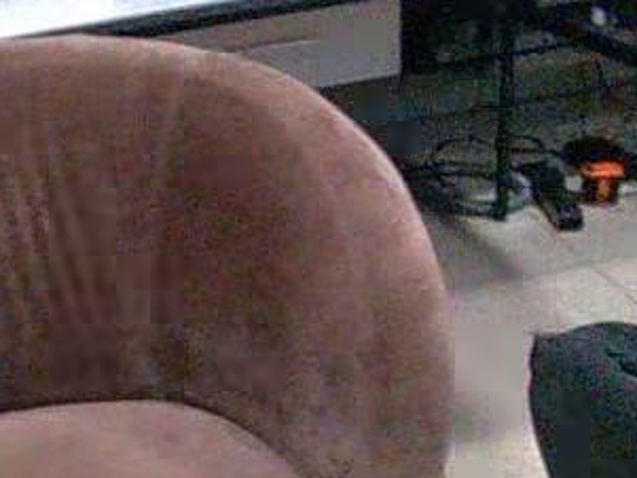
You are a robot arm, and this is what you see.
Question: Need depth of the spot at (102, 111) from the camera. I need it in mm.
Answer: About 821 millimetres.

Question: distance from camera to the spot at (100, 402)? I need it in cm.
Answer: About 86.0 centimetres.

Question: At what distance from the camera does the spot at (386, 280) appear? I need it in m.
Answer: About 0.683 metres.

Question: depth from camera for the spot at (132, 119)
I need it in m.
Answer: About 0.818 metres.

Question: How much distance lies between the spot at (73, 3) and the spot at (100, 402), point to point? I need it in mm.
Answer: About 514 millimetres.

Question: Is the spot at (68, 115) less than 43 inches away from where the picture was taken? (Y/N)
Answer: Y.

